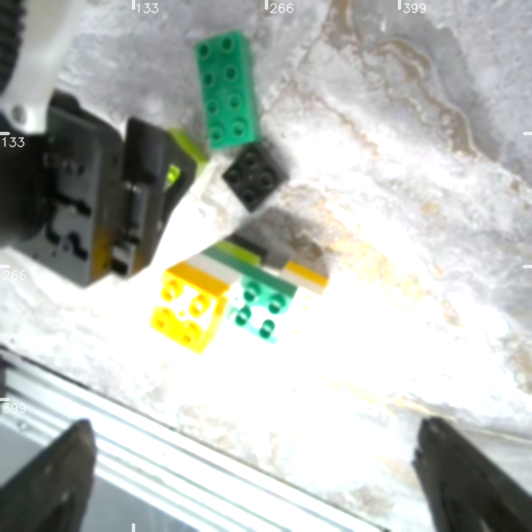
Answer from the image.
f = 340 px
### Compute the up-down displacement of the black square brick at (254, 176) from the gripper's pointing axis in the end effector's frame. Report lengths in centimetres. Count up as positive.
+2.6

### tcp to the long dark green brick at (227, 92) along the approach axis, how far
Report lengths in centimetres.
17.7

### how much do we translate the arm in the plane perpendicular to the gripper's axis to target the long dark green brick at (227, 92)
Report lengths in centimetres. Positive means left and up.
(+2.5, +7.3)

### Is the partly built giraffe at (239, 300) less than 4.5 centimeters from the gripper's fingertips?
nope

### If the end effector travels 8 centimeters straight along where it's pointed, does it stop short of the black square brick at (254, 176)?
yep

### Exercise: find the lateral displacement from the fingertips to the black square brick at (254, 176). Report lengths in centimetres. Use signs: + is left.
+0.7

